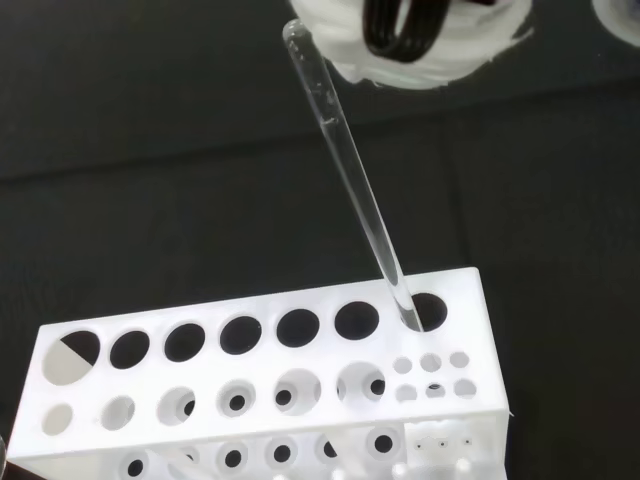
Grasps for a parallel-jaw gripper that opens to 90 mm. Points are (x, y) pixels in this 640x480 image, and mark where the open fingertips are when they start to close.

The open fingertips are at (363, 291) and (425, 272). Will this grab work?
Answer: Yes

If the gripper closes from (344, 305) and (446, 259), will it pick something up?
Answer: Yes

